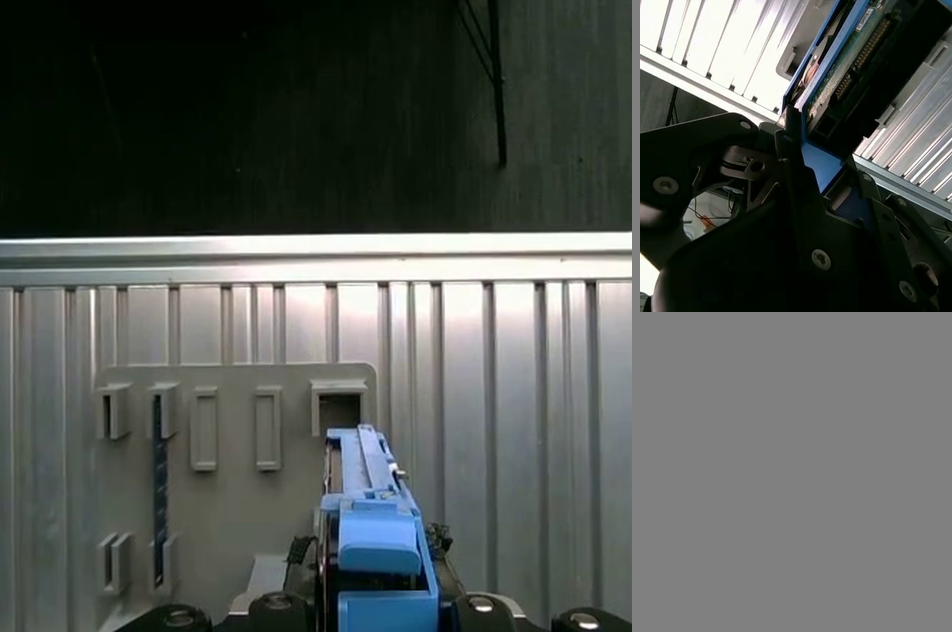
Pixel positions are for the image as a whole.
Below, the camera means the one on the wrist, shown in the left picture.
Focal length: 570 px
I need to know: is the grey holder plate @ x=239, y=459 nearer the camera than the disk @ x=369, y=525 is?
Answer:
No
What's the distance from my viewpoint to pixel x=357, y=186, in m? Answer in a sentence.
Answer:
From where the picture was taken, pixel x=357, y=186 is about 1.202 metres away.
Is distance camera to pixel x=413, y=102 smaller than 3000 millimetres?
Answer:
Yes
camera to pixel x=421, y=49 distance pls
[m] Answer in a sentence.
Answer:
Seen from the camera, pixel x=421, y=49 lies at a depth of 1.209 metres.
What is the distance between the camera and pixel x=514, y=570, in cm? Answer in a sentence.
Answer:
Seen from the camera, pixel x=514, y=570 lies at a depth of 41.6 centimetres.
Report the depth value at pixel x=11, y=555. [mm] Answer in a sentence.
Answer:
Looking through the camera, pixel x=11, y=555 is about 426 millimetres away.
